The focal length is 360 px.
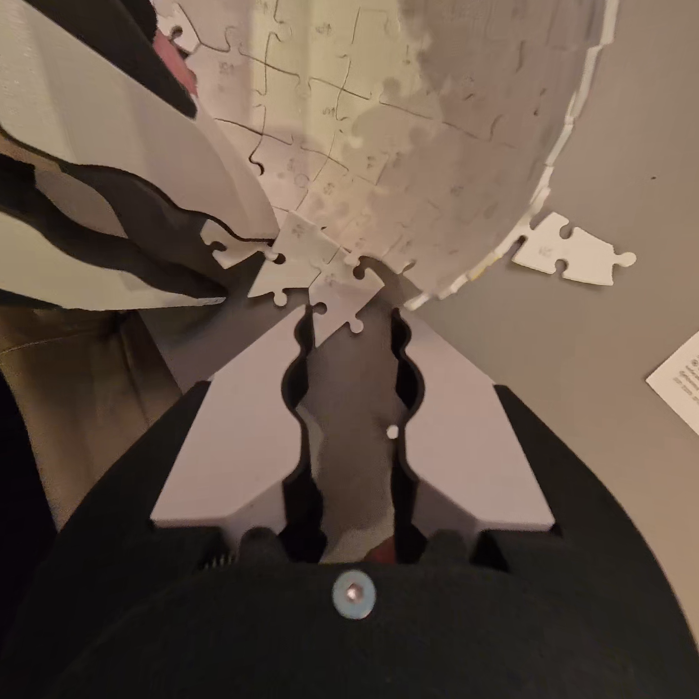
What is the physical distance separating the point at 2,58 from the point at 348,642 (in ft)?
0.39

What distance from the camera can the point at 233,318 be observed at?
6.35 inches

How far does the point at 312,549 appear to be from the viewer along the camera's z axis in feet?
0.54

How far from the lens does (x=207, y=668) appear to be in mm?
43

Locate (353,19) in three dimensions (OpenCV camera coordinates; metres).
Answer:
(0.002, -0.115, 0.125)

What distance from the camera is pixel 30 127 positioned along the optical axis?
8.1cm

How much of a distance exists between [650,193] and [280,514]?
182mm

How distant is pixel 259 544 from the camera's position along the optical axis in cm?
5.9

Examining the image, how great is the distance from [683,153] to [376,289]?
0.14m

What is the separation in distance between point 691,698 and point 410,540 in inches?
4.85

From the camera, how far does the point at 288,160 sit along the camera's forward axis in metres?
0.15

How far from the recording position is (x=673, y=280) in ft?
0.48

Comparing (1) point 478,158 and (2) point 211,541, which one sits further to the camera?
(1) point 478,158

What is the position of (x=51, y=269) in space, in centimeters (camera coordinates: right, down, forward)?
(-8.8, -2.3, 10.8)

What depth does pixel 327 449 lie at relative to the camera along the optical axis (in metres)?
0.16

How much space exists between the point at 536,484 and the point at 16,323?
22.1 cm

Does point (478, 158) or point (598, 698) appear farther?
point (478, 158)

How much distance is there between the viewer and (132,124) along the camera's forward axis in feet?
0.29

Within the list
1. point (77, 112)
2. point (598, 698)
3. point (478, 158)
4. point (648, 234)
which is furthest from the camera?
point (648, 234)

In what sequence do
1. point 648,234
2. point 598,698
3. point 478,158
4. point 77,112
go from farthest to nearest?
1. point 648,234
2. point 478,158
3. point 77,112
4. point 598,698

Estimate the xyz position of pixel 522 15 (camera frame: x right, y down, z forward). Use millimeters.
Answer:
(42, -81, 87)

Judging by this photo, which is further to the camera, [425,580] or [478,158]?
[478,158]

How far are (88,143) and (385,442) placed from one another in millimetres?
139
